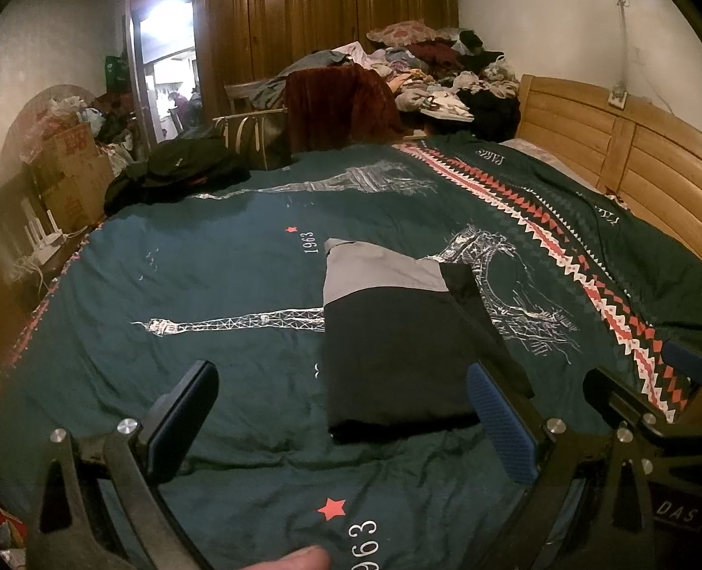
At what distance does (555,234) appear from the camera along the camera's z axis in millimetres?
589

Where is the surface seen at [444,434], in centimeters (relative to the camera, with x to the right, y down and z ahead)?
(11.1, 17.5, 29.7)

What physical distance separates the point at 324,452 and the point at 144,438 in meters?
0.275

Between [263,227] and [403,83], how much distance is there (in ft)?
4.269

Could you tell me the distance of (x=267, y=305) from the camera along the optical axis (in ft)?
1.541

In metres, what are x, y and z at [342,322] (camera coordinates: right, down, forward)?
(-0.013, 0.053, 0.412)

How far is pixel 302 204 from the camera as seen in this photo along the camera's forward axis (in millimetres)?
770

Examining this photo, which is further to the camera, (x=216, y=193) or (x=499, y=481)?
(x=216, y=193)

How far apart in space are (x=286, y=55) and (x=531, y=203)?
1760 millimetres

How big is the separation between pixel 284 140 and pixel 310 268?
73.7cm

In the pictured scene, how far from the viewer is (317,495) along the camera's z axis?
0.251 m

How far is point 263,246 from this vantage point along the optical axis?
0.607 metres

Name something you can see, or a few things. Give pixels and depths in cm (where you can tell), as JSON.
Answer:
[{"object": "dark bag", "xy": [178, 166], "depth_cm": 81.0}, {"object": "lit doorway", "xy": [169, 79], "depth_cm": 162.7}, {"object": "wooden headboard", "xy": [636, 159]}, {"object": "bedspread", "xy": [202, 268], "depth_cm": 54.5}, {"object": "folded garment", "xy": [396, 348], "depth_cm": 36.6}]

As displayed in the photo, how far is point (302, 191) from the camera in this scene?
0.844m

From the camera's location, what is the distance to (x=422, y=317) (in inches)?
15.83

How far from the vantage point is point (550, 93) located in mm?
904

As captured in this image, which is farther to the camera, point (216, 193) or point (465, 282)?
point (216, 193)
